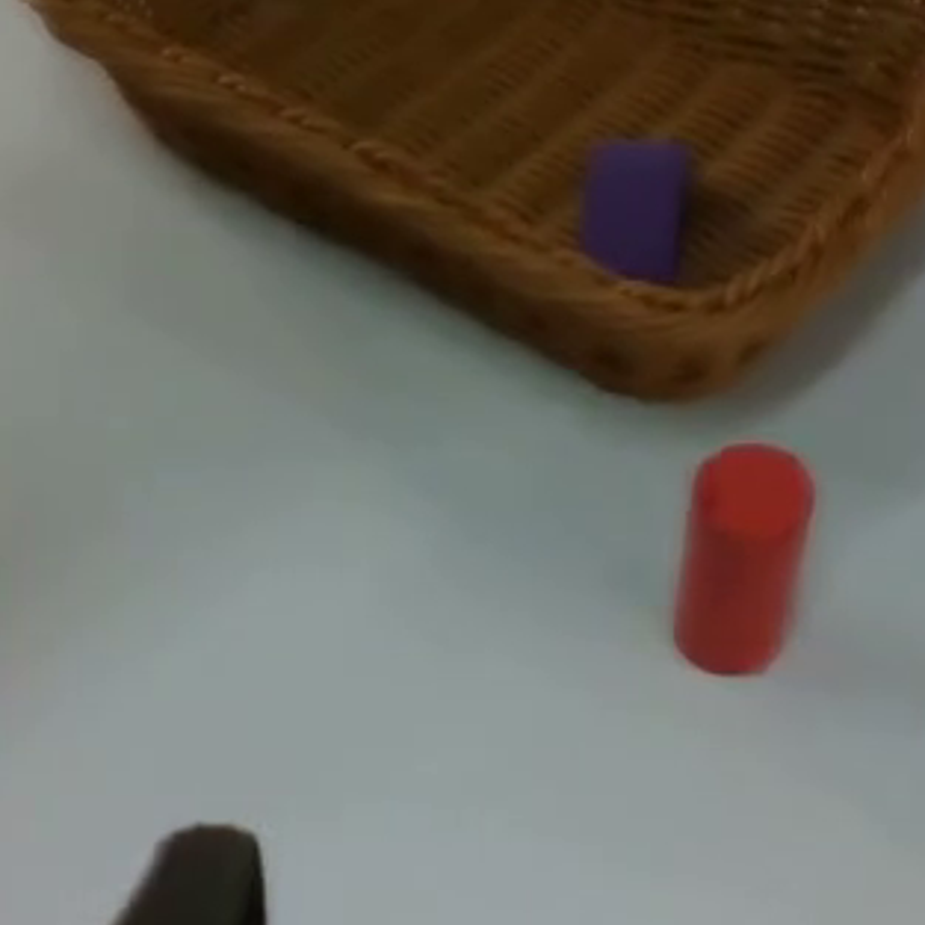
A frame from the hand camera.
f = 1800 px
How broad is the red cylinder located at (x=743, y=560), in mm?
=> 27 mm
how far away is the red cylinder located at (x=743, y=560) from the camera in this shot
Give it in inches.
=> Close to 16.7 in.
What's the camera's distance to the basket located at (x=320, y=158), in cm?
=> I'd say 51.9 cm.
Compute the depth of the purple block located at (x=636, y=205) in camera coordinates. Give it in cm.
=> Close to 53.2 cm.
